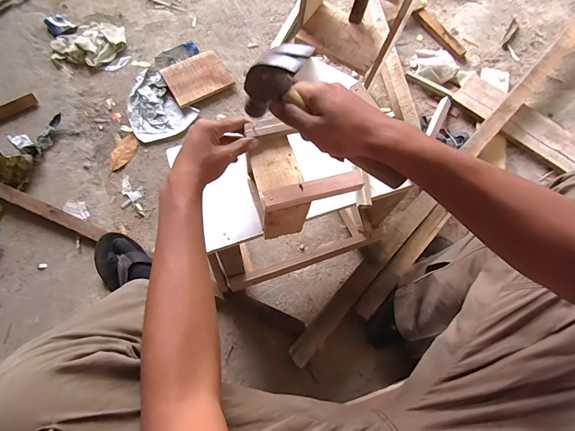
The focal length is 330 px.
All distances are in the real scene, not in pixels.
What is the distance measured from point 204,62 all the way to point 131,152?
1.168 feet

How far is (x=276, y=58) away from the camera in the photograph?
0.33 meters

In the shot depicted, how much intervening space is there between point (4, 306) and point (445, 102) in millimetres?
1233

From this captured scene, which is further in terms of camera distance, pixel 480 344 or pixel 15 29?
pixel 15 29

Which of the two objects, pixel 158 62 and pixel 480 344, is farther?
pixel 158 62

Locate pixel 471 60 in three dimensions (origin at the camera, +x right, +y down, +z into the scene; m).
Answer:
(0.569, -0.486, 1.067)

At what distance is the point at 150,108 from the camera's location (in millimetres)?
920

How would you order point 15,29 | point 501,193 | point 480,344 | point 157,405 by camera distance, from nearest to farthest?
point 157,405
point 501,193
point 480,344
point 15,29

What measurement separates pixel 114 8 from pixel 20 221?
777 mm

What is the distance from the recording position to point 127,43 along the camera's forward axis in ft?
3.29

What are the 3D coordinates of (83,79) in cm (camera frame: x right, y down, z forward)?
(-61.8, -41.1, 94.2)

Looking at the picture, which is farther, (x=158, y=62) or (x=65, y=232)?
(x=158, y=62)

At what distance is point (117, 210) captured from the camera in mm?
815

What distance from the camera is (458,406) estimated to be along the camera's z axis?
0.41 metres

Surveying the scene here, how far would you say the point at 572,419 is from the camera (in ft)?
1.28

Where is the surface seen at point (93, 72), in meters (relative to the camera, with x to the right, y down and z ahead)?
(-0.598, -0.440, 0.958)

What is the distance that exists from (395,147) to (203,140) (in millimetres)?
231

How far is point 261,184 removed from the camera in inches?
17.91

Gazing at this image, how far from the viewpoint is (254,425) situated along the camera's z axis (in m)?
0.36

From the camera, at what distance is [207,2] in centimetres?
108.9

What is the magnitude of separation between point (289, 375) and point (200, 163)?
0.53m

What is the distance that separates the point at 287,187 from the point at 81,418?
314 mm

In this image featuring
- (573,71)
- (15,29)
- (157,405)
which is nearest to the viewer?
(157,405)
